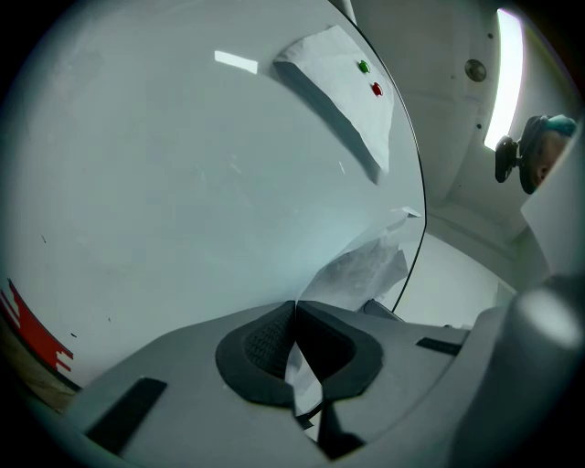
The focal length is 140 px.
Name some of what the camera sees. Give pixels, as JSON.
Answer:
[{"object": "paper", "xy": [366, 270]}]

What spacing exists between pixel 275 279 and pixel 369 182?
0.174 meters

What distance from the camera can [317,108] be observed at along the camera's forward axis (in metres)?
0.109

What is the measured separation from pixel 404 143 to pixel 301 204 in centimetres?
36.9

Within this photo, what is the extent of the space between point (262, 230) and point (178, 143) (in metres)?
0.082

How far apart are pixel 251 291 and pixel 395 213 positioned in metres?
0.286

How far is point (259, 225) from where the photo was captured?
0.099 meters

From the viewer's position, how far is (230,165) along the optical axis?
0.081 m

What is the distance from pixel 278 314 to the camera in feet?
0.272

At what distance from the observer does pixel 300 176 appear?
11.2 centimetres

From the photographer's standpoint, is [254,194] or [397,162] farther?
[397,162]

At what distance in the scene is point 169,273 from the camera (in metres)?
0.069

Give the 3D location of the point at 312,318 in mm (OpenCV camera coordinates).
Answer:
(12, 56, 82)

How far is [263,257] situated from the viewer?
0.105 m

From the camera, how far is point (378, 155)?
16.3 cm

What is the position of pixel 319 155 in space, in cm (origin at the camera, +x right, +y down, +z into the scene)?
(2.5, -7.3, 11.9)

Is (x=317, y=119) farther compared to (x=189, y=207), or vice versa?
(x=317, y=119)

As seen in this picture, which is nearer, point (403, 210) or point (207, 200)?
point (207, 200)
